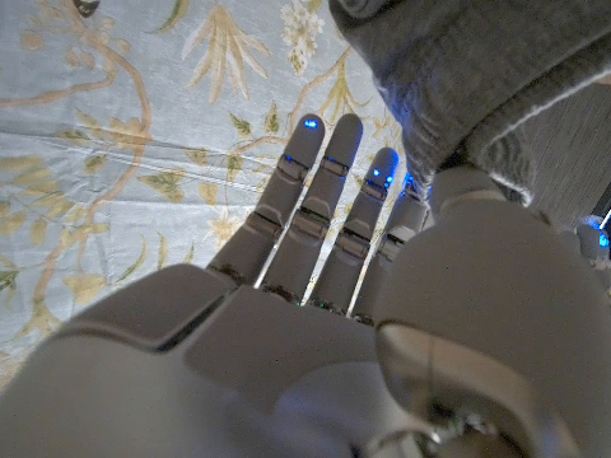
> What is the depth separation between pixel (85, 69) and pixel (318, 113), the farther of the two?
17.8 centimetres
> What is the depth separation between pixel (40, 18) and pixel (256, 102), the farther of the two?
13.6 centimetres
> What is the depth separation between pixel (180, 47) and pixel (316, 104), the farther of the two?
13.4 centimetres
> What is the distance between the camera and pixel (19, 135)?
32.5 centimetres
